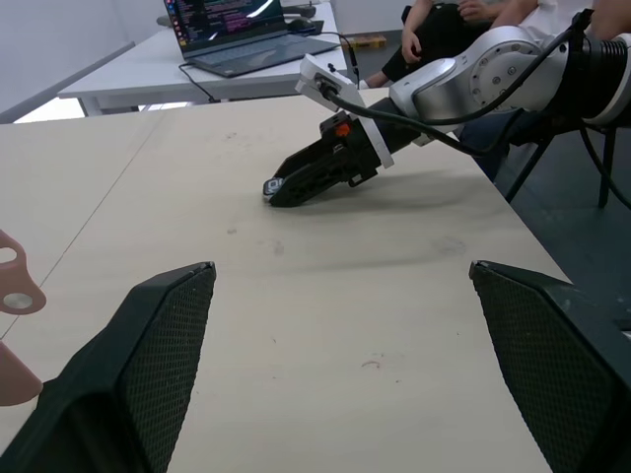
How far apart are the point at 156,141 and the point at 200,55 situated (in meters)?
0.545

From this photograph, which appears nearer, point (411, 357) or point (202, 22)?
point (411, 357)

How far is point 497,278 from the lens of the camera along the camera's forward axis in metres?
0.091

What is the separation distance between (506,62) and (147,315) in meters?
0.318

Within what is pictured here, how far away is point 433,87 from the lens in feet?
1.031

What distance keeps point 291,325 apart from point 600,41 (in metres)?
0.313

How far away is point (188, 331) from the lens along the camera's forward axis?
84 millimetres

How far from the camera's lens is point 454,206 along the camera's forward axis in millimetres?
357

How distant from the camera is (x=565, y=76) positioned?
0.296 m

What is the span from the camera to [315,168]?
35.8cm

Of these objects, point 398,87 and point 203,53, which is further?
point 203,53

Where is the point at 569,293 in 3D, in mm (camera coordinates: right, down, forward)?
(48, 11, 72)

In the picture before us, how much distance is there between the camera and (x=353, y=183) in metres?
0.370

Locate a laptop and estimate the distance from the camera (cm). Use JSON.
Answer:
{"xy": [238, 25], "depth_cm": 101.9}

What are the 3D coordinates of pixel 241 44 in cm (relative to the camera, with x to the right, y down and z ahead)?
(-20.2, -51.5, 104.3)

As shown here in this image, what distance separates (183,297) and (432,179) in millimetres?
351

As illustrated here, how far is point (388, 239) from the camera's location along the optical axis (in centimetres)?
32.9

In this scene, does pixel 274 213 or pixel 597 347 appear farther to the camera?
pixel 274 213
